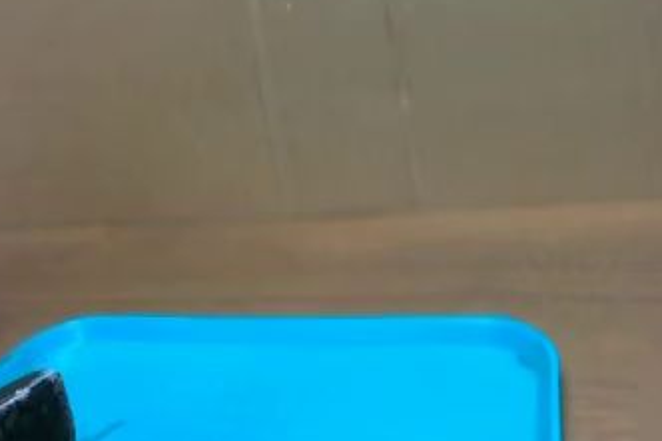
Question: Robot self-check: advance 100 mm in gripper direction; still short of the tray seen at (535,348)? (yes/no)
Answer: Yes.

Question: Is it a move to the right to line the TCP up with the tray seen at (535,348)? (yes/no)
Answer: Yes.

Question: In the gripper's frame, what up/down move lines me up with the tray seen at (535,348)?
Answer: 203 mm down.

